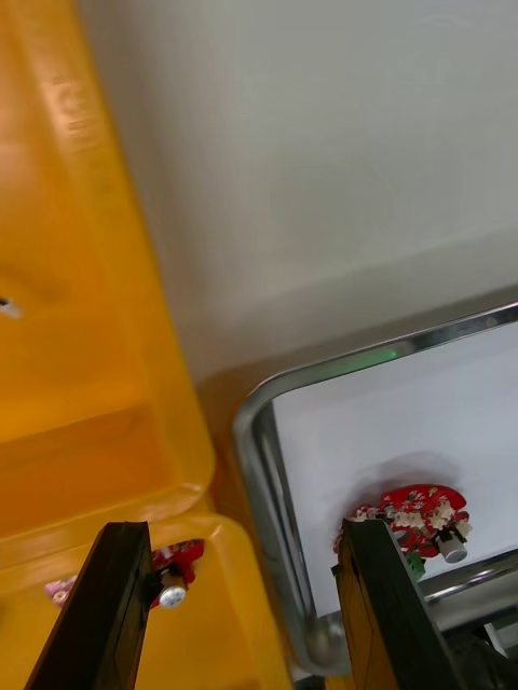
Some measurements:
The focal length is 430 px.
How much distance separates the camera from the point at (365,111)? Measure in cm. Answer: approx. 19.5 centimetres
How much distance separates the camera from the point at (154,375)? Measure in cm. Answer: approx. 15.0 centimetres
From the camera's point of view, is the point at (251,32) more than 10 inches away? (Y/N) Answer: N
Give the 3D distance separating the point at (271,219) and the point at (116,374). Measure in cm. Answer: approx. 11.0 centimetres
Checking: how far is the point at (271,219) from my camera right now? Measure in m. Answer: approx. 0.205 metres
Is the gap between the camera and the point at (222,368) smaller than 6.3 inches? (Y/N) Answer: N
